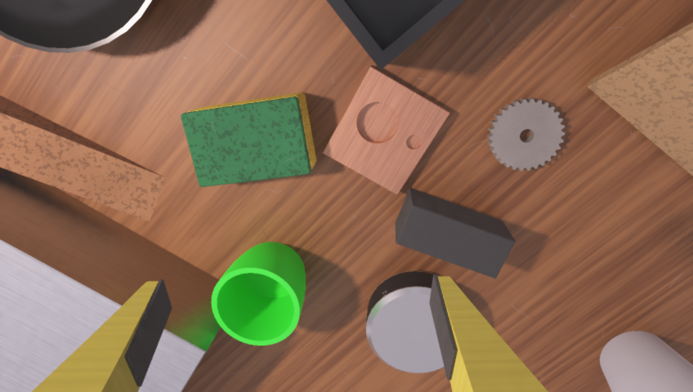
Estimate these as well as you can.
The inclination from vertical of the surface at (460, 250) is 90°.
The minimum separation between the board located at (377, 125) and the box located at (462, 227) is 7mm.
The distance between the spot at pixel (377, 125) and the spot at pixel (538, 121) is 119mm.
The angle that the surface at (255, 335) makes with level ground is 89°.
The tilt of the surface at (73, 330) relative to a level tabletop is 0°.
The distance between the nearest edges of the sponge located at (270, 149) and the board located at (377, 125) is 7mm.
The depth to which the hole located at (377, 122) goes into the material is 8mm.
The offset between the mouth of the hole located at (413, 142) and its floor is 5mm.
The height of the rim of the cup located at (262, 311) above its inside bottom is 55mm.
